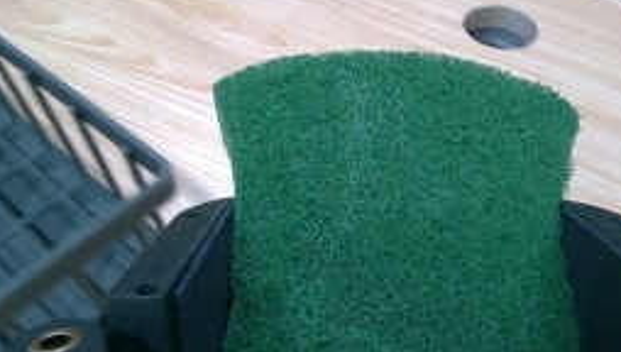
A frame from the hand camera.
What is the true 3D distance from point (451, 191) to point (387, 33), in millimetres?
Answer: ~288 millimetres.
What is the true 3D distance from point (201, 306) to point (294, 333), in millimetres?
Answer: ~16 millimetres.
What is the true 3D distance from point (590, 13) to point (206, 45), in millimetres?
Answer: ~265 millimetres.
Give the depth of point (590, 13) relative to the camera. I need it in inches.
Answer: ~14.5 inches.
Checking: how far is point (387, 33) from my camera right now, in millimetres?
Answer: ~360 millimetres.
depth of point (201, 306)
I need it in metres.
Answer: ~0.080 metres.
